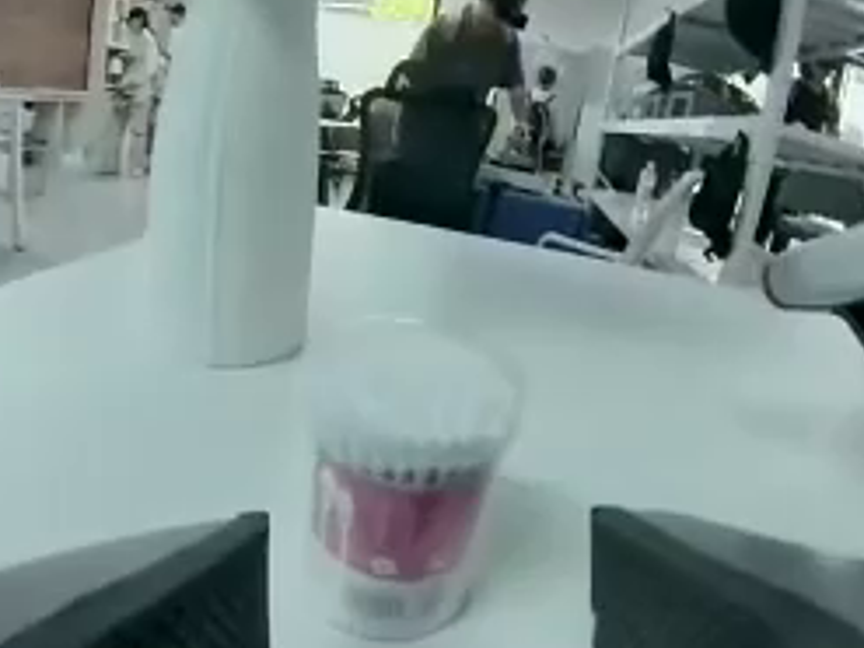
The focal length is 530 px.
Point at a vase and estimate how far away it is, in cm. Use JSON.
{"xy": [232, 155], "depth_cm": 23.0}
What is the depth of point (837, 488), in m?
0.223
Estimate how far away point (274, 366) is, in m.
0.272
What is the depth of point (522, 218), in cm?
179.1
